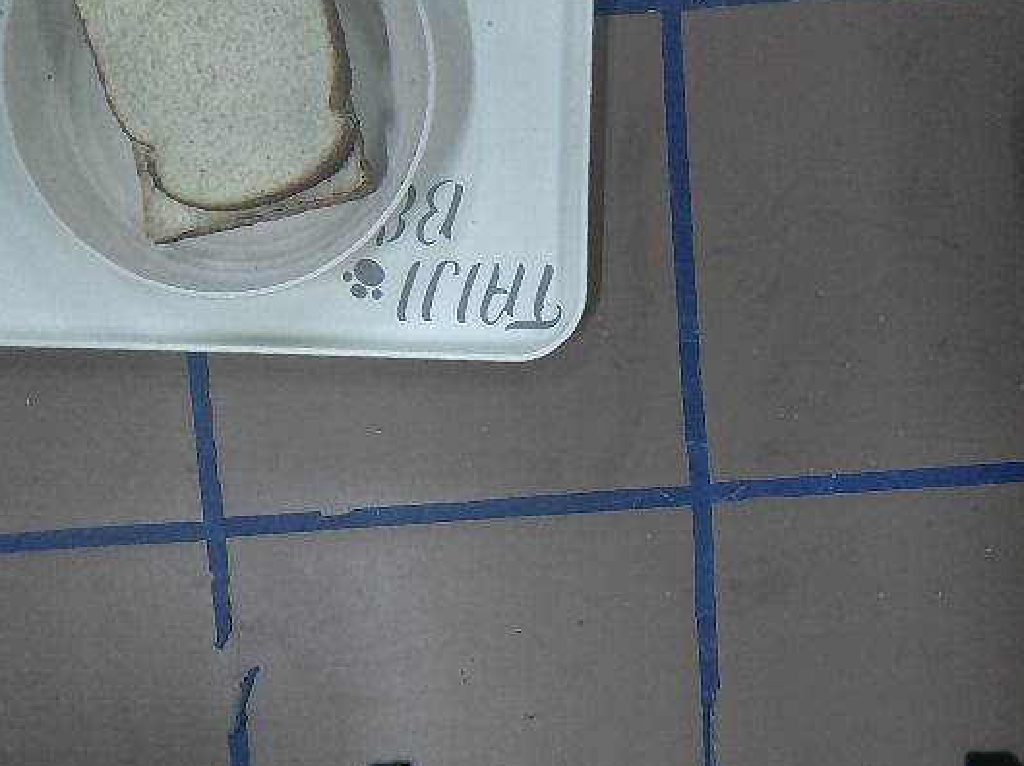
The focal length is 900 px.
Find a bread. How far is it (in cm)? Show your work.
Pixel: (223, 80)
Opposite edges: (109, 99), (349, 99)
Size in pixels = 349 - 109 = 240 px
True size ≈ 10.8 cm
Distance from the camera = focal length · true size / size in pixels = 900 · 10.8 / 240 = 40.5 cm
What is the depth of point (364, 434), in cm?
44.8
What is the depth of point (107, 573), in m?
0.454
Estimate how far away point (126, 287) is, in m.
0.445
